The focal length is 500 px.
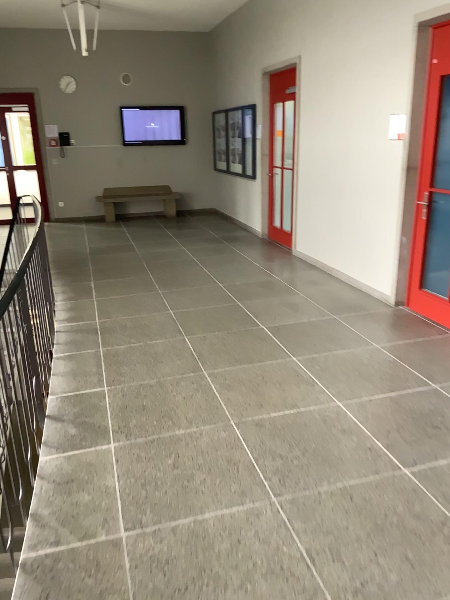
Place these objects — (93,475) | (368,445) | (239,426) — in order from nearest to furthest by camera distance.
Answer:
(93,475), (368,445), (239,426)

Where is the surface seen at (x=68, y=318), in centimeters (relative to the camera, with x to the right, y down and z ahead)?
(-146, 24, 466)

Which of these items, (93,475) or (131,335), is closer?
(93,475)

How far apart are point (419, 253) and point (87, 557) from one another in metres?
3.58

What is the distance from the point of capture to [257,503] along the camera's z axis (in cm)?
228

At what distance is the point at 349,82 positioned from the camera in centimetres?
488

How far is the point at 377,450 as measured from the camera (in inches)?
104

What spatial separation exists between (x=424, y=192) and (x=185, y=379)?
2.55 meters

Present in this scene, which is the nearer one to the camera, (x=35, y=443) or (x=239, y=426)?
(x=35, y=443)

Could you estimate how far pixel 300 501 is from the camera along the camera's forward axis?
228cm

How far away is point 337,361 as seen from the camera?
3.66m

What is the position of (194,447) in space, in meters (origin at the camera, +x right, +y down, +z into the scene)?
(-0.16, 0.83, 2.69)

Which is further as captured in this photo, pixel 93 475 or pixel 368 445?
pixel 368 445

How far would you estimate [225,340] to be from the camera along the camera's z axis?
13.4 ft

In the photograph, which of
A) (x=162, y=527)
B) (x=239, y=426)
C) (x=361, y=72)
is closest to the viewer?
(x=162, y=527)

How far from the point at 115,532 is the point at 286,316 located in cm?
274

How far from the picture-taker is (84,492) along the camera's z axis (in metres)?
2.37

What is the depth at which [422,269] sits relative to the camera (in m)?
4.39

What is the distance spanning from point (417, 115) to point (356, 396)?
8.01ft

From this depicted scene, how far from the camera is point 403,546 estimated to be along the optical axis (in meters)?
2.02

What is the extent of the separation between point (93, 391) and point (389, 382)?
197 cm

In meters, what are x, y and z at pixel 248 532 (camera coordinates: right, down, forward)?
(0.10, 1.01, 2.12)

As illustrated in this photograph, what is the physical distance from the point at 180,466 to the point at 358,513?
89 centimetres
